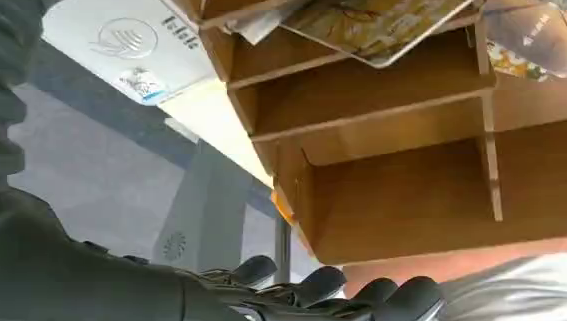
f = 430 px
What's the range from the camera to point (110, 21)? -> Maybe 23.8 centimeters.
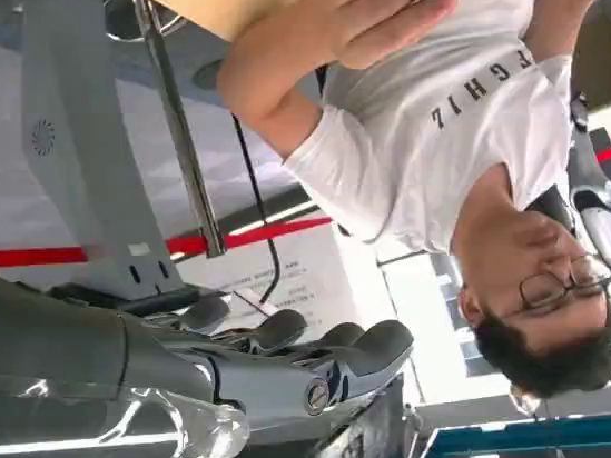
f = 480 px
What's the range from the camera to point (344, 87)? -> Maybe 78.0 centimeters.
